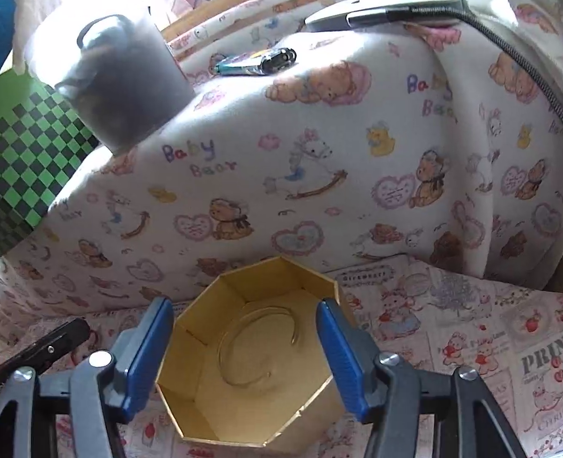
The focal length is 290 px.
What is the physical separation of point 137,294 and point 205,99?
0.662 ft

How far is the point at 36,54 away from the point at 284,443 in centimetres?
25.2

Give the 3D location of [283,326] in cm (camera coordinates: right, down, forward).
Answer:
(0.3, 6.7, 19.2)

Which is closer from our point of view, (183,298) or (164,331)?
(164,331)

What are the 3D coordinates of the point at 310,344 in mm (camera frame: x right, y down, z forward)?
(20, 73, 171)

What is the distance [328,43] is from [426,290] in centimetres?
15.8

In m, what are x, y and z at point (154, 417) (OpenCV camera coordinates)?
(-0.093, 0.147, 0.171)

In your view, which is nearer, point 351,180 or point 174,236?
point 351,180

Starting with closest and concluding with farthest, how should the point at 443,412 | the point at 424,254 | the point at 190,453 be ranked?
the point at 443,412
the point at 190,453
the point at 424,254

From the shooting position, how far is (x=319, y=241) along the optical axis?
0.199m

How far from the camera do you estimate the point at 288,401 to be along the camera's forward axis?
150 millimetres

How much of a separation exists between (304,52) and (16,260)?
35.6cm

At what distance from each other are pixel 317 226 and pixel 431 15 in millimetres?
146

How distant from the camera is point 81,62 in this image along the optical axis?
114 mm

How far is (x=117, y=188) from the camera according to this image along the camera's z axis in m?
0.163

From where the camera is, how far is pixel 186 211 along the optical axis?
0.180 meters

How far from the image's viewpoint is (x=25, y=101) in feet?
0.530

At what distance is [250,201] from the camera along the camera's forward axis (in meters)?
0.172

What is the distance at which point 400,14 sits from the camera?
0.330ft

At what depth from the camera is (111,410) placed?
52mm

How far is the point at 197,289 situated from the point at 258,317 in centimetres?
6.6

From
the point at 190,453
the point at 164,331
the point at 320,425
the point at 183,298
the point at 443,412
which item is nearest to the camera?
the point at 443,412

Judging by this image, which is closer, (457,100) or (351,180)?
(457,100)
